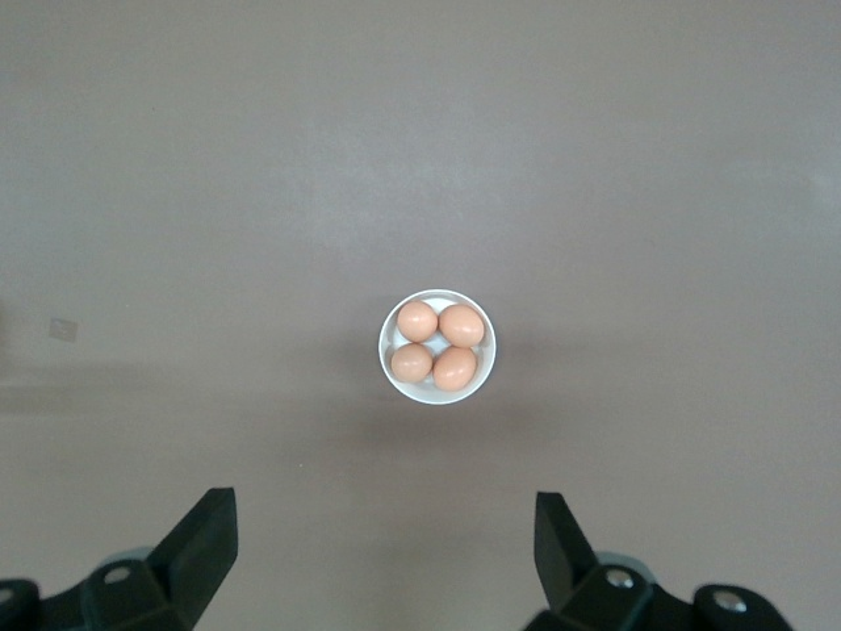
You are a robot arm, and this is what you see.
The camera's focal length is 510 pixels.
Input: Centered and lined up on top of the brown egg at (454, 371), would the bowl at (439, 299) extend past both ends of it?
Output: Yes
Input: When grasped by the same hand, would the bowl at (439, 299) stick out less far from the fingers than the brown egg at (454, 371)?
Output: No
